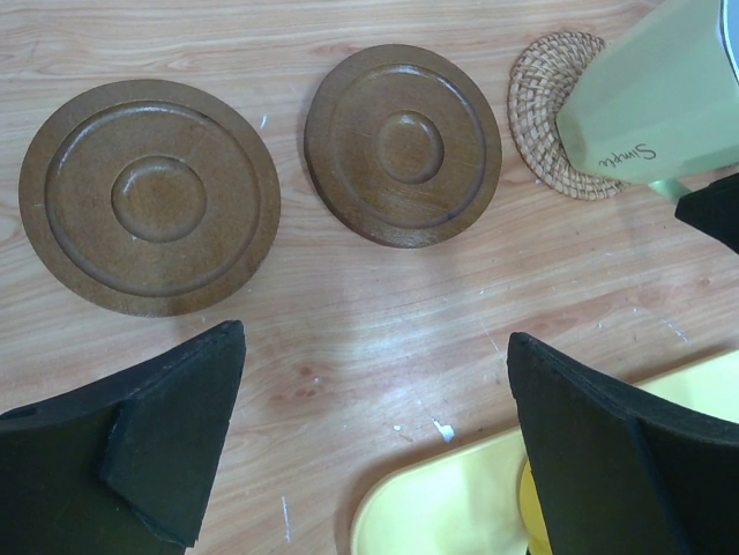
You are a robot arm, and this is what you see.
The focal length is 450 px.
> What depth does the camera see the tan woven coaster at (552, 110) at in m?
0.273 m
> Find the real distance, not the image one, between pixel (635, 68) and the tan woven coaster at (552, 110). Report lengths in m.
0.077 m
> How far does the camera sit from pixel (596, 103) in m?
0.224 m
